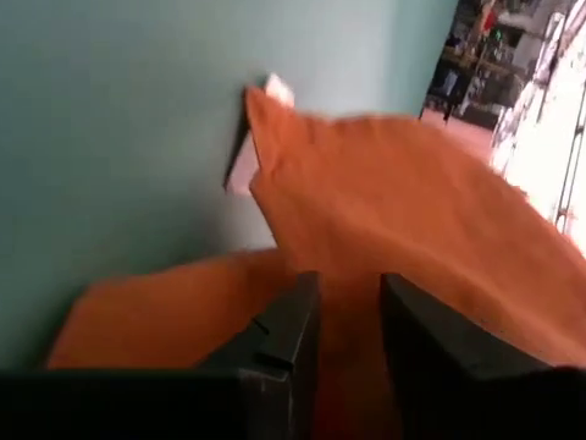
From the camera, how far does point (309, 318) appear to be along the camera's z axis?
0.079 metres

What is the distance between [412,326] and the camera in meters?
0.076

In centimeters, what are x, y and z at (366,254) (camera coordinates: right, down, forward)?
(2.1, 1.0, 11.3)

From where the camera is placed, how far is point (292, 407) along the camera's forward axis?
64 mm

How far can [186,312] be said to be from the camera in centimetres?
12.3

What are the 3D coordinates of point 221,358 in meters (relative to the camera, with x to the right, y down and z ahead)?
(-0.011, 0.022, 0.062)

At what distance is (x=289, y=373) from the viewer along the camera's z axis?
0.198 feet

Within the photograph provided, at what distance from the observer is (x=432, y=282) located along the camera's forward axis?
109mm

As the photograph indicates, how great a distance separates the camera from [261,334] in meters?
0.070

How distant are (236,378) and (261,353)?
0.028 meters

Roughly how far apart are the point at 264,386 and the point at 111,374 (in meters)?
0.016

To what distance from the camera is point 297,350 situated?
6.6 centimetres

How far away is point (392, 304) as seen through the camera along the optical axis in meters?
0.087

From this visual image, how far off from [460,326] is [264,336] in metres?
0.035

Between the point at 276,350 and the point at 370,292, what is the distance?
0.163 ft

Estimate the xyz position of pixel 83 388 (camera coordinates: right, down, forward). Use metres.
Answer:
(-0.018, 0.015, 0.035)
